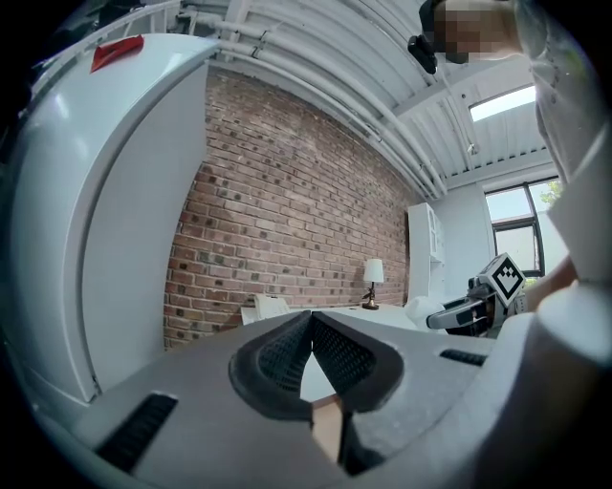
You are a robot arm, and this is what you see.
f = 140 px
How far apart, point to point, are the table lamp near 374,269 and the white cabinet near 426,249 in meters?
Just about 0.903 metres.
